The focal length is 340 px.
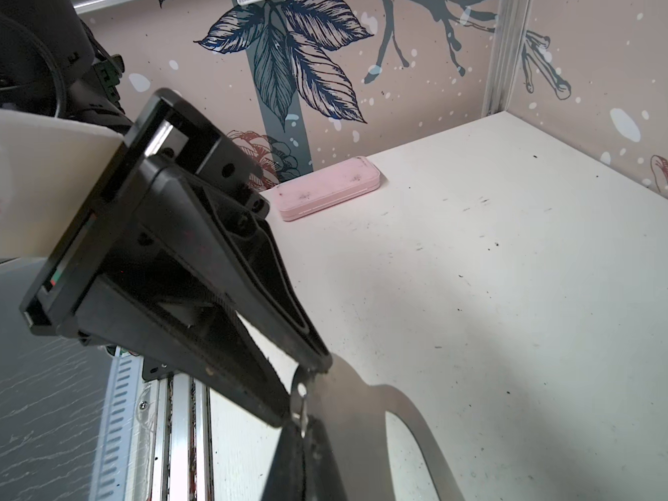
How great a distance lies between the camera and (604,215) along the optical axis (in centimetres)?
53.9

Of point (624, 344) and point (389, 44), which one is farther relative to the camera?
point (389, 44)

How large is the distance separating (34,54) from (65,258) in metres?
0.079

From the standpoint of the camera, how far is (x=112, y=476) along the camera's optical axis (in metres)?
0.358

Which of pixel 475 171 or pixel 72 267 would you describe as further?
pixel 475 171

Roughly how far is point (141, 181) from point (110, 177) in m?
0.020

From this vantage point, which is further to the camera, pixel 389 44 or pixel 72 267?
pixel 389 44

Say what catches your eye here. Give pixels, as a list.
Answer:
- keyring [303, 401]

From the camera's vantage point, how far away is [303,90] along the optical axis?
683 mm

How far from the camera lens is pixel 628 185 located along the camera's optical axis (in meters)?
0.576

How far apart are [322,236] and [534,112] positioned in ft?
1.791

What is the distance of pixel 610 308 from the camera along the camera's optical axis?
17.14 inches

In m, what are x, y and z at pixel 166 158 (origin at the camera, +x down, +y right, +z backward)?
(-0.033, -0.065, -0.123)

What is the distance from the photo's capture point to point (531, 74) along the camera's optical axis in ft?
2.432

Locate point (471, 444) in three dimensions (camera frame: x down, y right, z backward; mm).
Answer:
(180, 134, -351)

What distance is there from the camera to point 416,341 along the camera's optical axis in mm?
433

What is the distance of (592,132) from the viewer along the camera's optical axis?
0.662 m

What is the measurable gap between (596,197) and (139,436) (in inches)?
28.56
